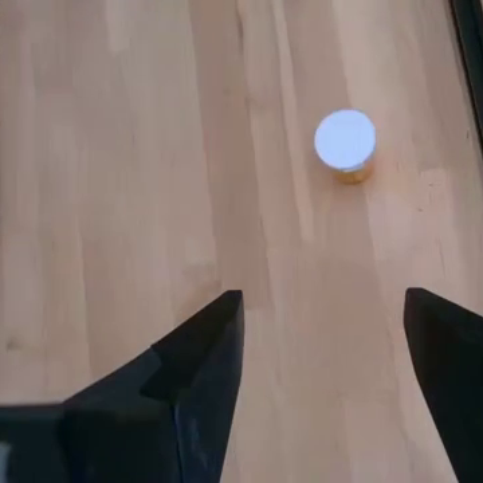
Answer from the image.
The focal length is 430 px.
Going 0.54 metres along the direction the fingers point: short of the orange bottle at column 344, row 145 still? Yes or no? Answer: no
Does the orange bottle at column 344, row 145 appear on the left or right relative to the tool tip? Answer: right
